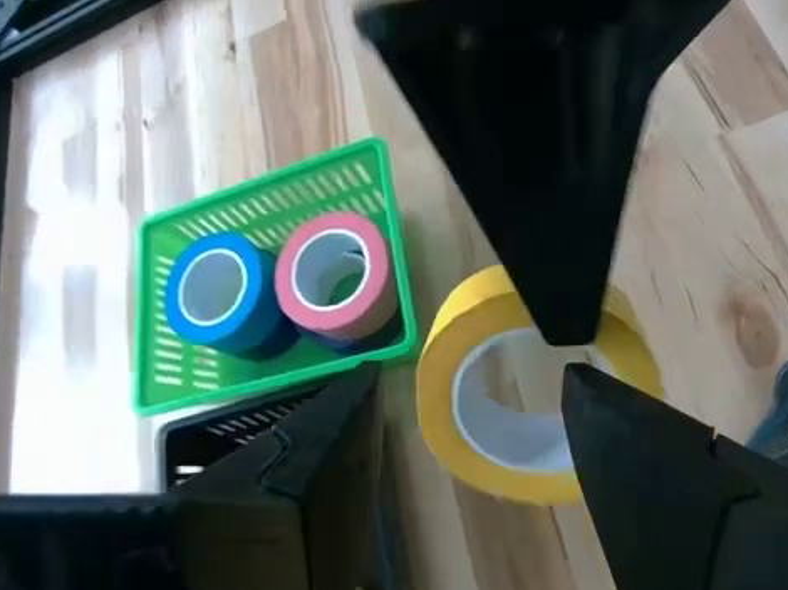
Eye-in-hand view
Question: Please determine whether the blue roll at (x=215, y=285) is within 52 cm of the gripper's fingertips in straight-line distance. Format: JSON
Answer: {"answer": true}

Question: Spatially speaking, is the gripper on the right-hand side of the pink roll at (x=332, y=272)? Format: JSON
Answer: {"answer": true}

